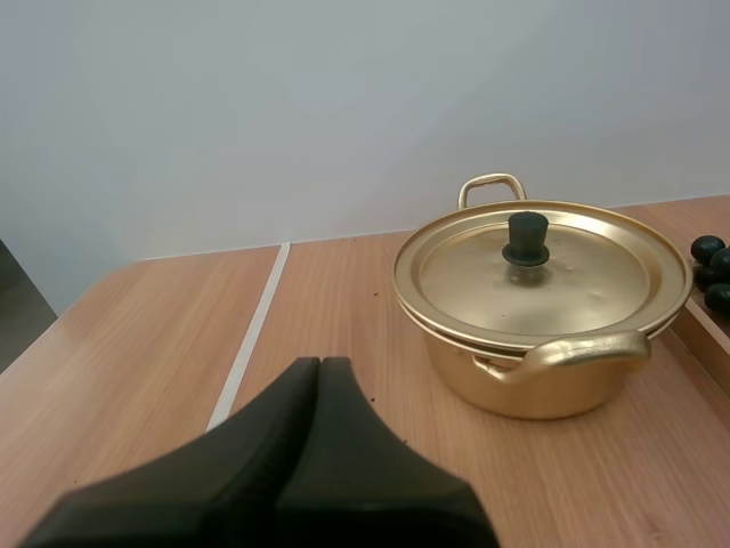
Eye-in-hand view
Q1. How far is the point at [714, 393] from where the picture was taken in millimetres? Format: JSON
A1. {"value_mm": 260}

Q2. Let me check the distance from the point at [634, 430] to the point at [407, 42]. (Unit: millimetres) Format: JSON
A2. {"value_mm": 351}

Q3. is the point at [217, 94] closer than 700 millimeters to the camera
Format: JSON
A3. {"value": true}

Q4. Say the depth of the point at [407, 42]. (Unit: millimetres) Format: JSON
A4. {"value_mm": 397}

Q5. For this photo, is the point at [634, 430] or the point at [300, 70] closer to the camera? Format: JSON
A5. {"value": "point at [634, 430]"}

